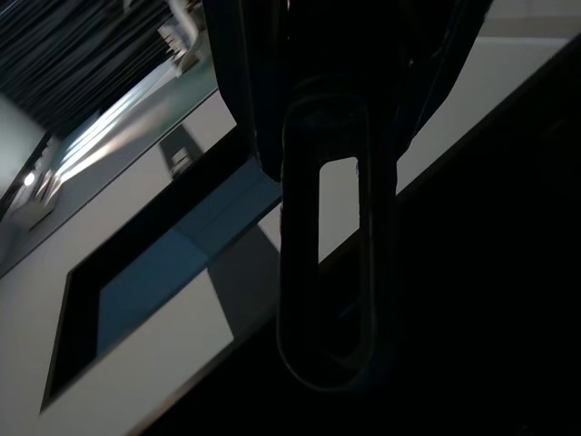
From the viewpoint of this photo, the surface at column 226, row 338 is 0.899 m away.
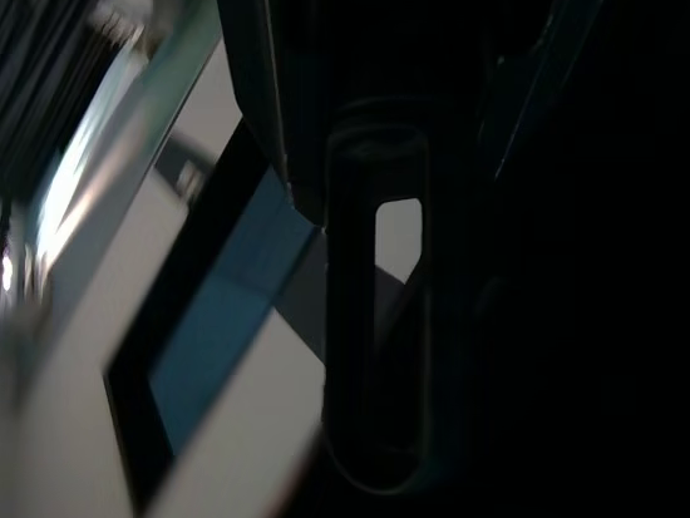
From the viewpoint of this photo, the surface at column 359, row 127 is 0.067 m away.
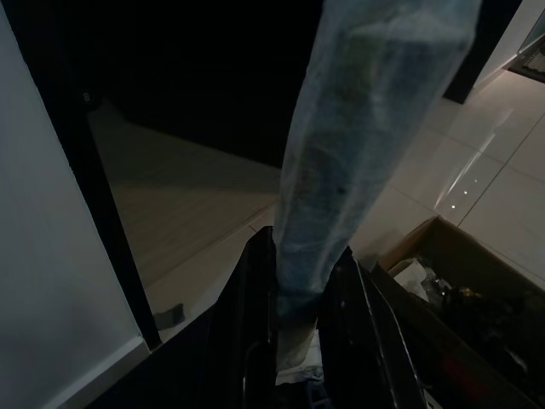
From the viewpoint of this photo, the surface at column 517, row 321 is 0.741 m away.
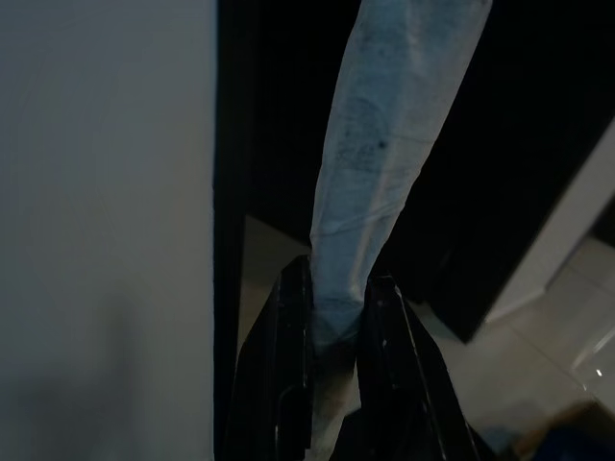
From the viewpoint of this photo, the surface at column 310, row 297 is 0.081 m away.
